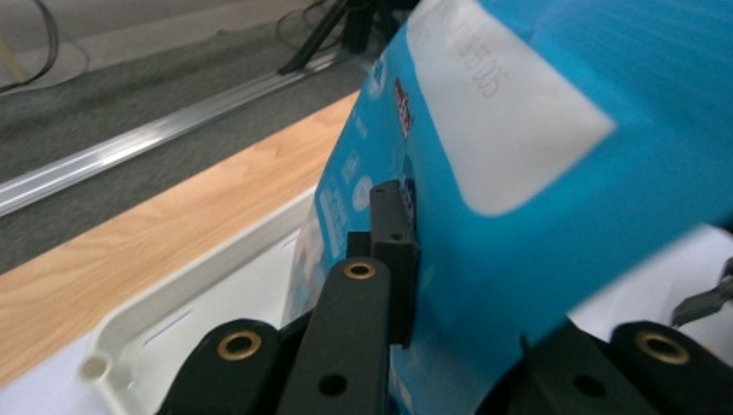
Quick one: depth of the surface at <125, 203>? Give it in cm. 100.4 centimeters
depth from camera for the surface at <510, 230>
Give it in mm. 64 millimeters
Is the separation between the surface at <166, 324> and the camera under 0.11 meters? no
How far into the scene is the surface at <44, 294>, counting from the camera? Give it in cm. 27.0 centimeters
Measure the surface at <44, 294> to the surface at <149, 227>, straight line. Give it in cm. 8.2 centimeters
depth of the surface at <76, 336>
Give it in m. 0.260 meters
